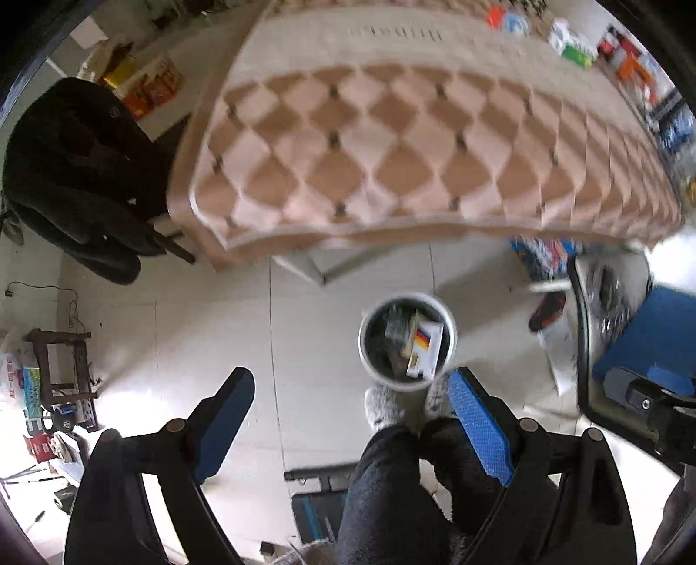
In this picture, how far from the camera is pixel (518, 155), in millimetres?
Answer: About 196 millimetres
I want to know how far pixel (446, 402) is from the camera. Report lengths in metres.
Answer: About 0.808 metres
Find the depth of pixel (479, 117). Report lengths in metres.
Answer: About 0.204 metres
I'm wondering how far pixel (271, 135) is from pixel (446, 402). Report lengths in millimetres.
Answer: About 883 millimetres
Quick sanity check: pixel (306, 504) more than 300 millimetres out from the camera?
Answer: Yep
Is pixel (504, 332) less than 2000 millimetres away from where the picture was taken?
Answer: Yep
